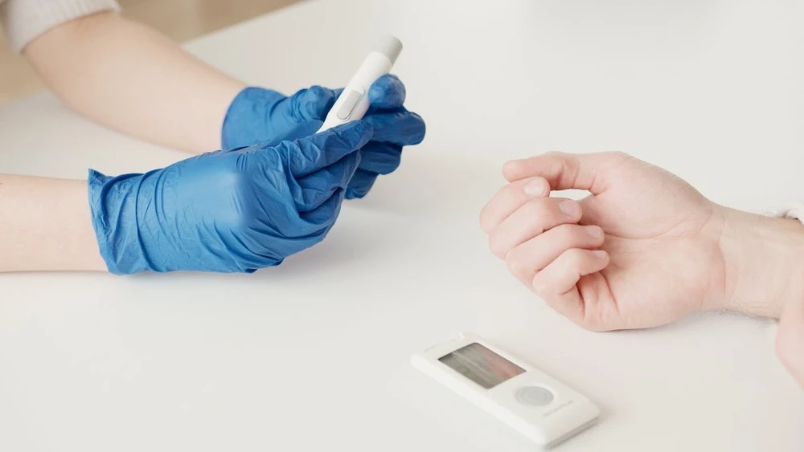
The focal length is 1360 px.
depth check: the white lancing device near (362, 83) beyond the spot at pixel (88, 140)? Format: JSON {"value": false}
Work out how far the glove cuff near (116, 221) is from the camera's viewpoint. Report lengths in centimetres. Round it. Format: JSON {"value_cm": 77}
what depth is the spot at pixel (617, 173) at
Report lengths in centimetres. Round it. Format: JSON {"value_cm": 75}
How far is the spot at pixel (26, 225) from me, looking through this camera? Report lengths in centimetres. Round it. Format: JSON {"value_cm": 79}
What's the length of the vector from the blue nitrile glove near (226, 205) to the glove cuff near (116, 221)? Report lengths in centimetres. Round it. Format: JSON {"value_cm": 7}
Tell me how far into the scene the blue nitrile glove near (226, 205) sits, measured from the camera. Report lengths in centimetres. Round it. Format: JSON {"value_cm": 75}
Range to the spot at pixel (242, 173)? Report lengths in centimetres. Round it. Format: JSON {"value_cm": 75}
